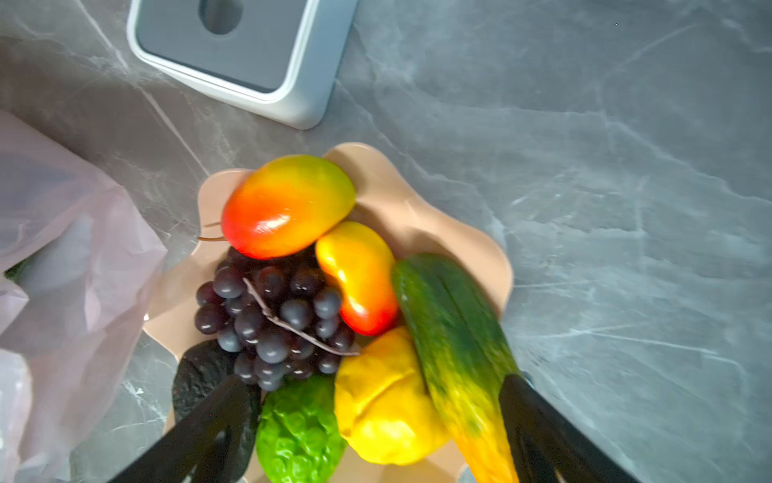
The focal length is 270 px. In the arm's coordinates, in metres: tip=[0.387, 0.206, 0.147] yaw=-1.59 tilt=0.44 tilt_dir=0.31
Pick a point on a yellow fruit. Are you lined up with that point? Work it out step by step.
Yellow fruit: at (390, 425)
Spot straight below the gripper: (398, 312)
Gap right in the image ~ -0.001 m
Gap up in the image ~ -0.048 m
Image right, in the arm's axes = (cos(yaw), sin(yaw)) = (cos(-1.59), sin(-1.59)) = (-0.019, -1.000)
Image up, in the arm's axes = (-sin(yaw), cos(yaw)) = (1.000, -0.019)
Move = gap right * image right + gap up * image up = -0.001 * (-0.019, -1.000) + (-0.048) * (1.000, -0.019) = (-0.048, 0.002) m
New position = tip + move = (0.387, 0.206) + (-0.048, 0.002) = (0.339, 0.208) m
Length of the move = sqrt((-0.048)**2 + 0.002**2) = 0.048 m
Lined up (within 0.02 m)? 0.048 >= 0.02, so no
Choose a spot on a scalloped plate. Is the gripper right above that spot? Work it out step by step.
Scalloped plate: at (414, 227)
Spot straight below the gripper: (398, 312)
Gap right in the image ~ 0.009 m
Gap up in the image ~ 0.052 m
Image right, in the arm's axes = (cos(yaw), sin(yaw)) = (cos(-1.59), sin(-1.59)) = (-0.019, -1.000)
Image up, in the arm's axes = (-sin(yaw), cos(yaw)) = (1.000, -0.019)
Move = gap right * image right + gap up * image up = 0.009 * (-0.019, -1.000) + 0.052 * (1.000, -0.019) = (0.052, -0.010) m
New position = tip + move = (0.387, 0.206) + (0.052, -0.010) = (0.439, 0.196) m
Length of the move = sqrt(0.052**2 + (-0.010)**2) = 0.053 m
Lined up (within 0.02 m)? 0.053 >= 0.02, so no
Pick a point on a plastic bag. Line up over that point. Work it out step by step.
Plastic bag: at (62, 280)
Spot straight below the gripper: (398, 312)
Gap right in the image ~ -0.348 m
Gap up in the image ~ -0.004 m
Image right, in the arm's axes = (cos(yaw), sin(yaw)) = (cos(-1.59), sin(-1.59)) = (-0.019, -1.000)
Image up, in the arm's axes = (-sin(yaw), cos(yaw)) = (1.000, -0.019)
Move = gap right * image right + gap up * image up = -0.348 * (-0.019, -1.000) + (-0.004) * (1.000, -0.019) = (0.003, 0.348) m
New position = tip + move = (0.387, 0.206) + (0.003, 0.348) = (0.390, 0.554) m
Length of the move = sqrt(0.003**2 + 0.348**2) = 0.348 m
Lined up before moving (within 0.02 m)? 0.348 >= 0.02, so no
